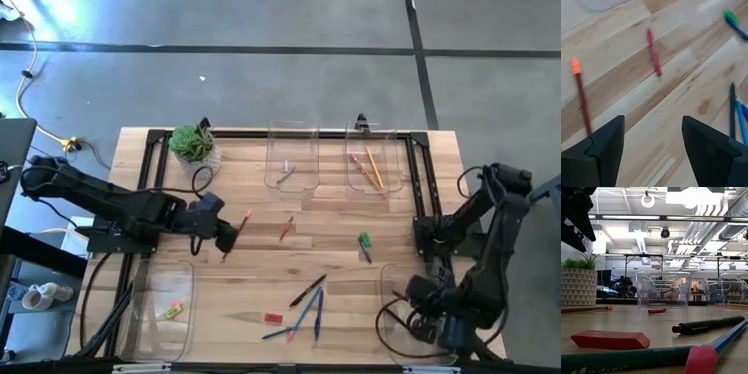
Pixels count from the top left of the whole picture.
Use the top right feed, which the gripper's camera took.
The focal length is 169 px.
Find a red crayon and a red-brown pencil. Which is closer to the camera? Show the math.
Red crayon: pixel (654, 52), depth ≈ 29.0 cm
Red-brown pencil: pixel (580, 93), depth ≈ 22.9 cm
Depths: 22.9 < 29.0
Closer: red-brown pencil
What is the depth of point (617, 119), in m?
0.098
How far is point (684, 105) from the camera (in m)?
0.297
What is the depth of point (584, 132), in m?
0.224
